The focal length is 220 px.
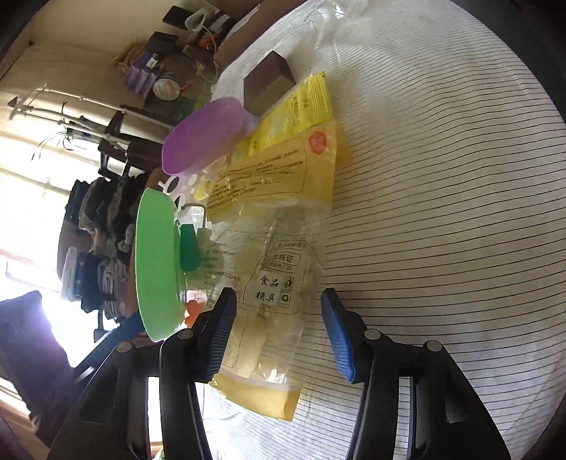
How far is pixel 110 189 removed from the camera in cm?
81.5

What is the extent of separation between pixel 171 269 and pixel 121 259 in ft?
2.880

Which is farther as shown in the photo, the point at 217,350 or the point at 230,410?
the point at 230,410

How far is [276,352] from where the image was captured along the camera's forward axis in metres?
0.130

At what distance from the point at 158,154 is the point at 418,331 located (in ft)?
3.341

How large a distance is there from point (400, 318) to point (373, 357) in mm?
48

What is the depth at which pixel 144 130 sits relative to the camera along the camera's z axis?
4.120ft

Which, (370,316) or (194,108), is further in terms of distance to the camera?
(194,108)

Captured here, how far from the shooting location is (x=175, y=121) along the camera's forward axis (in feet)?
3.662

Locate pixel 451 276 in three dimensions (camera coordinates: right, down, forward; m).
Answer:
(0.086, 0.020, 0.081)

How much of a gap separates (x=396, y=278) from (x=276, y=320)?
78mm

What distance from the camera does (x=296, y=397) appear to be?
11.4 centimetres

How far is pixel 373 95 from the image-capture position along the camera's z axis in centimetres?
13.4

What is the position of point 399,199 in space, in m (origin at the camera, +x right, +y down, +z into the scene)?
(0.071, -0.021, 0.111)

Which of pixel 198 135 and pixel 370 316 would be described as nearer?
pixel 370 316

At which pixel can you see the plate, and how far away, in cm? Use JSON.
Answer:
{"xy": [155, 262], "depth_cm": 12.6}

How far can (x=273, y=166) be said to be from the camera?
0.163 meters

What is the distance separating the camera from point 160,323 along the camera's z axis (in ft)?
0.410
